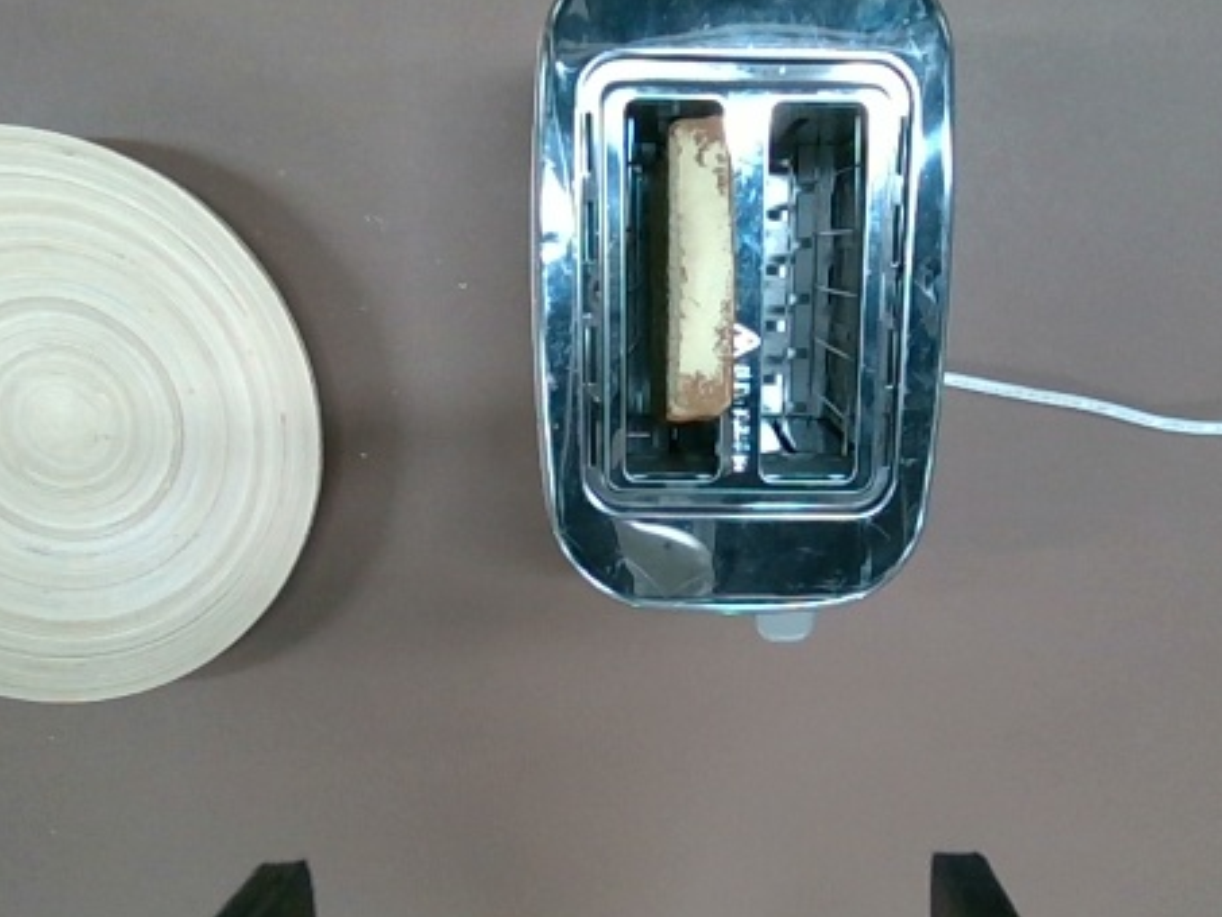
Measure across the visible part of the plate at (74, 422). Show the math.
Actual size ≈ 29.8 cm
Edge pixels: (72, 138), (72, 699)
Size in pixels = 699 - 138 = 561 px
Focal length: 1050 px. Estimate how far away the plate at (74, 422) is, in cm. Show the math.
Depth = focal length * actual size / size in pixels = 1050 * 29.8 / 561 = 55.8 cm
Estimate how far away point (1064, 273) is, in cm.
56.4
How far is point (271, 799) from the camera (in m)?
0.625
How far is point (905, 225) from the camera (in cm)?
38.4
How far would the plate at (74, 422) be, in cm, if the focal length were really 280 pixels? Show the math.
Depth = focal length * actual size / size in pixels = 280 * 29.8 / 561 = 14.9 cm
